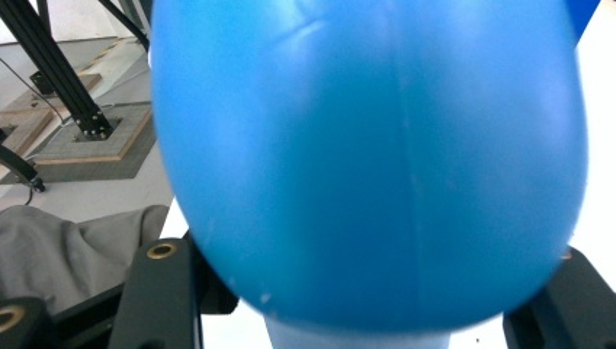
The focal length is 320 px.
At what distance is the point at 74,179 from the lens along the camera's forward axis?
52.02 inches

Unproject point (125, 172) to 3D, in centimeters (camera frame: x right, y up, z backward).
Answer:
(-76.3, 0.8, -131.9)

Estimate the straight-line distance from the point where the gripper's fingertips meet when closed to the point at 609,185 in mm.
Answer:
217

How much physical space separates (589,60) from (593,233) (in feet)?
0.809

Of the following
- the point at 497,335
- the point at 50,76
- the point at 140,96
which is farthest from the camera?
the point at 140,96

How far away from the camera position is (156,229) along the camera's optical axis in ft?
1.200

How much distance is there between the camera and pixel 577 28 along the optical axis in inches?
12.30

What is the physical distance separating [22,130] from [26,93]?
0.486 m

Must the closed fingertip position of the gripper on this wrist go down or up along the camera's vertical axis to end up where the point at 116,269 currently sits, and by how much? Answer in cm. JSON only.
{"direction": "down", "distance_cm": 9.0}

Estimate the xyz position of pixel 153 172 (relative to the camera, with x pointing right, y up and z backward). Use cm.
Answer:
(-63.8, 0.8, -130.3)

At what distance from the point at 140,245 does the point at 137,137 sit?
4.355ft

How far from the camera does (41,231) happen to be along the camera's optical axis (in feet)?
1.109

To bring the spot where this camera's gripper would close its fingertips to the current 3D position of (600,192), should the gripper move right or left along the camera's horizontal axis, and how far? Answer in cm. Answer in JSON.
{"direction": "right", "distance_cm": 18.5}

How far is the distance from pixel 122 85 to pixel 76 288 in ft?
6.330

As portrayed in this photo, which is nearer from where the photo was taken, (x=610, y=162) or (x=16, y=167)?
(x=610, y=162)

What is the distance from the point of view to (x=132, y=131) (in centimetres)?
148.9

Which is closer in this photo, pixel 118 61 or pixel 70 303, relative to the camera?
pixel 70 303

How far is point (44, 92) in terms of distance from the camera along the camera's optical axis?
6.044 feet

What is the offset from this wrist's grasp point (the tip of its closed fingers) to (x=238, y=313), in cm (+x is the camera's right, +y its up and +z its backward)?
(-4.6, -7.0, -6.1)

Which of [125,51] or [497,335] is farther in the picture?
[125,51]

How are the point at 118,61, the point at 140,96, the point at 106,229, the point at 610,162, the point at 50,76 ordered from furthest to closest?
the point at 118,61 → the point at 140,96 → the point at 50,76 → the point at 106,229 → the point at 610,162

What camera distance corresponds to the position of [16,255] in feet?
1.055

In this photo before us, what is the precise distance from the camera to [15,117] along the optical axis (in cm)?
170.1

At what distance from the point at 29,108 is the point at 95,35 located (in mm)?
1163

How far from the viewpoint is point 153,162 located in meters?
1.349

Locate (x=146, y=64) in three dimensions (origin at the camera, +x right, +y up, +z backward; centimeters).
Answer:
(-107.0, 72.5, -208.1)

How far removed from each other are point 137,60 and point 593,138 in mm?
2482
